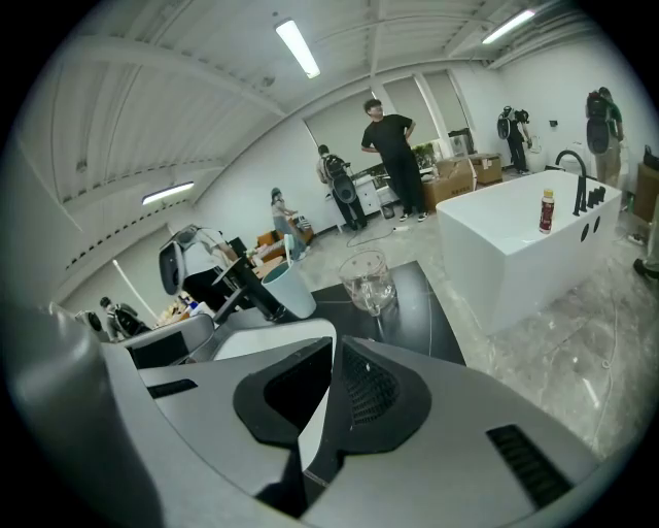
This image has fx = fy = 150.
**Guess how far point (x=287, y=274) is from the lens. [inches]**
Point (x=287, y=274) sits about 11 in away.

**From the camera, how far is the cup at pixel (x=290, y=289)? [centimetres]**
30 cm, roughly.

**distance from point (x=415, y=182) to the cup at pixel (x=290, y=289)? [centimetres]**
roughly 234 cm

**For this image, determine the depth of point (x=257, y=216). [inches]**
Approximately 143 in.

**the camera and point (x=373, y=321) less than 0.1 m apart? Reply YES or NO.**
NO

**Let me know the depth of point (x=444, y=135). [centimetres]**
That's 232 cm.

